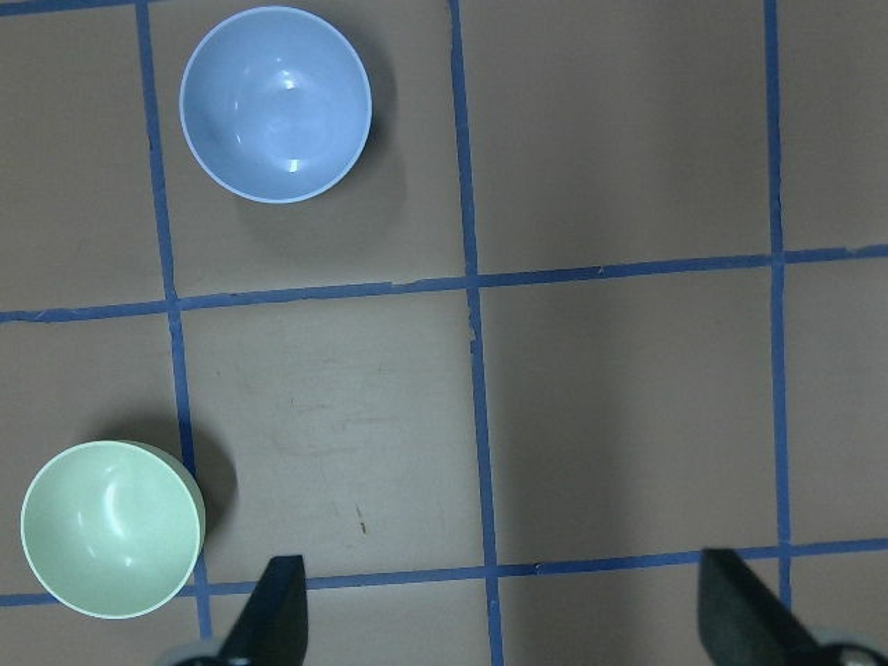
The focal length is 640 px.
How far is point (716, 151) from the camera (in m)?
0.501
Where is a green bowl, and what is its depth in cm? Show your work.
Position in the image: (113, 509)
Opposite edges: (113, 441), (113, 618)
Apparent span = 618 - 441 = 177 px
Real span: about 13.2 cm
Distance from the camera = focal length * real span / apparent span = 640 * 13.2 / 177 = 47.7 cm
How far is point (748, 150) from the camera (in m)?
0.500
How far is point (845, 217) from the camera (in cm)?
50.4
